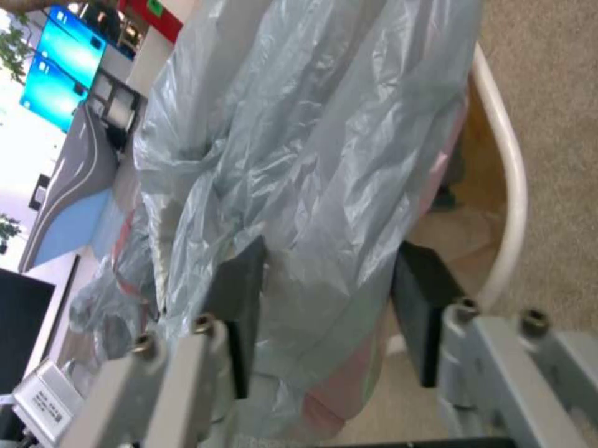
Next: the point at [65, 178] or the point at [533, 162], which is closer to the camera?
The point at [533, 162].
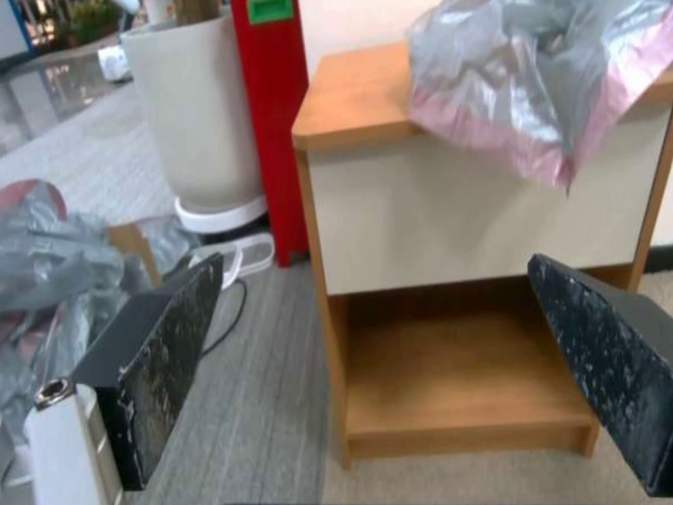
Next: the point at [503, 23] or the point at [443, 397], which is closer to the camera?
The point at [503, 23].
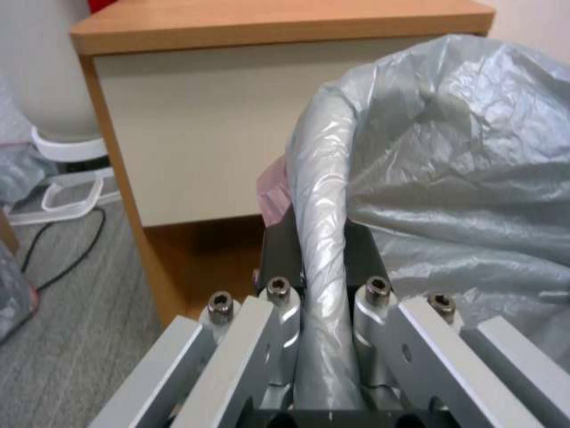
Next: the point at [161, 405] or the point at [320, 239], which is closer to the camera?
The point at [161, 405].
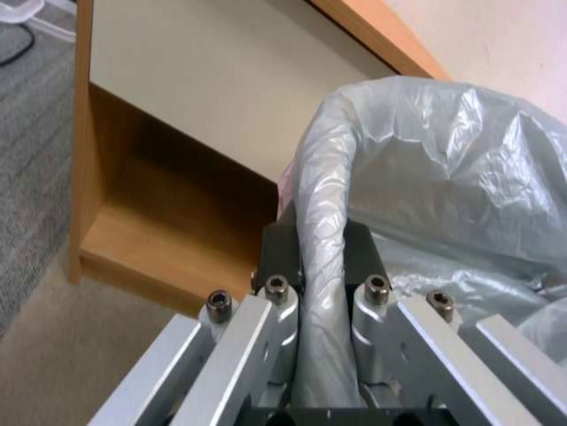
Next: the point at [33, 127] or the point at [370, 40], which is closer to the camera?
The point at [370, 40].
